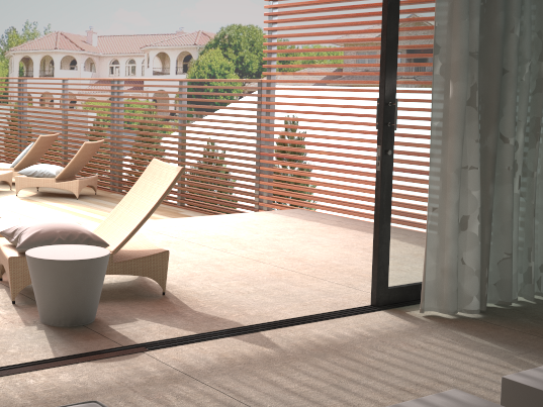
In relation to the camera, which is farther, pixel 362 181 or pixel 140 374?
pixel 362 181

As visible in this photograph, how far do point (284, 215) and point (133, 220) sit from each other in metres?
3.88

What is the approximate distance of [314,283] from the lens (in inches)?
246

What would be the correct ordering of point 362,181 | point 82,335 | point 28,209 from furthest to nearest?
point 28,209
point 362,181
point 82,335

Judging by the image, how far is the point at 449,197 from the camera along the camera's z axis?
5.28 m

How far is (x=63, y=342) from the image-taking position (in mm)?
4608

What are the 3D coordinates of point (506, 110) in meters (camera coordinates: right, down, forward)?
(1.41, -0.56, 5.46)

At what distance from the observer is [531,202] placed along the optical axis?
574 centimetres

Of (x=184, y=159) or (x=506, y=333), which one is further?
(x=184, y=159)

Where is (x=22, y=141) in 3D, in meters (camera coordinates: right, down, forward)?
(-4.60, -1.14, 16.23)

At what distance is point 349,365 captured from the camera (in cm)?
437

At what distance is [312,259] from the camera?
7.13 m

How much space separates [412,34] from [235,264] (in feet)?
7.56

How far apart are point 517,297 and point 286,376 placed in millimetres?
2164

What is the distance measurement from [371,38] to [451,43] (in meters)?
3.89

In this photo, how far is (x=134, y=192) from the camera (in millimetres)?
6165

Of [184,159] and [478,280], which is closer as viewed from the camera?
[478,280]

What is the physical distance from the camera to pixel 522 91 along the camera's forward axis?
5554mm

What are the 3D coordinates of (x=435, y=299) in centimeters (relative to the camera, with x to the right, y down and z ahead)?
(97, 57, 540)

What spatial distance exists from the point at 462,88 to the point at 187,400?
98.8 inches

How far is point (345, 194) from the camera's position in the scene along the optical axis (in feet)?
31.2

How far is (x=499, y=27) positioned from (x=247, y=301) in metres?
2.25

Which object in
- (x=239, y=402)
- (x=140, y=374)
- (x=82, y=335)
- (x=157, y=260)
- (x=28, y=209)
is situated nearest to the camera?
(x=239, y=402)
